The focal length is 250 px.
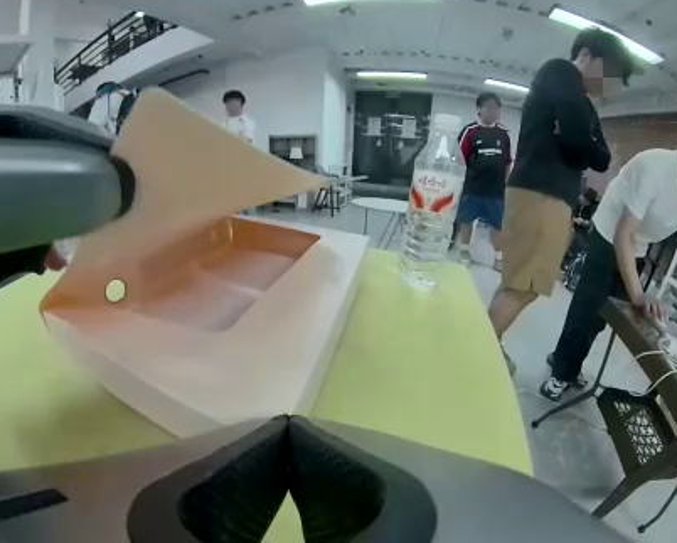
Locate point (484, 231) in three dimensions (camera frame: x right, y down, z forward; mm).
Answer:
(1590, -442, 2656)

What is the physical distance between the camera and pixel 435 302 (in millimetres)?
327

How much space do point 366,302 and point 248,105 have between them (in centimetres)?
481.6

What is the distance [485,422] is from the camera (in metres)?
0.170

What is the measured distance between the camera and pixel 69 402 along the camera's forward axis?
12.0 cm

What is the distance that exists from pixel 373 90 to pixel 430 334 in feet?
19.448

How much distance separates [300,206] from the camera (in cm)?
412.9

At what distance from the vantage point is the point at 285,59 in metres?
3.486

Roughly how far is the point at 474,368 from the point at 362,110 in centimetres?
585.7

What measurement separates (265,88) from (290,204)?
2.068m

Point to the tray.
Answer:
(209, 301)

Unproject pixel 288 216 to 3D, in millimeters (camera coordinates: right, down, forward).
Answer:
(-761, -867, 3889)

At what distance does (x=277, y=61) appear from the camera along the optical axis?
3.505 m

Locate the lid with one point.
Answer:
(202, 155)

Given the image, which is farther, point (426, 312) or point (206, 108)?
point (206, 108)

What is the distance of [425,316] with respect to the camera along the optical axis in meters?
0.297

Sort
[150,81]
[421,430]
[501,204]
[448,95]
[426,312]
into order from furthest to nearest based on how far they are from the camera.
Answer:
[448,95], [150,81], [501,204], [426,312], [421,430]

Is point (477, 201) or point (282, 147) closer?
point (477, 201)

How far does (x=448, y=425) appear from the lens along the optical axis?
0.552 ft
